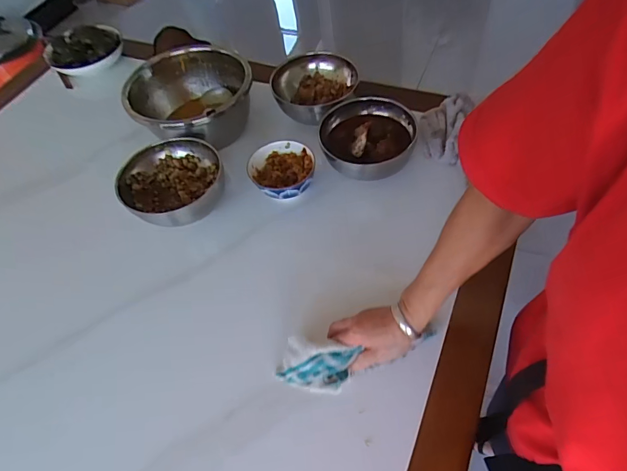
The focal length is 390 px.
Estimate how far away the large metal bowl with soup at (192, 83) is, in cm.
77.4
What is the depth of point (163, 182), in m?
0.639
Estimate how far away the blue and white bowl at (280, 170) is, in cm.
68.5
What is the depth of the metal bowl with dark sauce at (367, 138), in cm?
69.2
